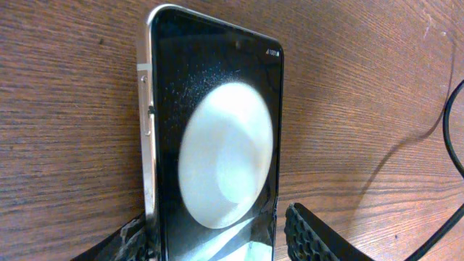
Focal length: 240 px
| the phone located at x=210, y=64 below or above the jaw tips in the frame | above |
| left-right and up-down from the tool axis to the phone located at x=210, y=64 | 1cm left and 6cm up |
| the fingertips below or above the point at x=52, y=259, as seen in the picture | above |
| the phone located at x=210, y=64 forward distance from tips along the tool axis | 1cm |
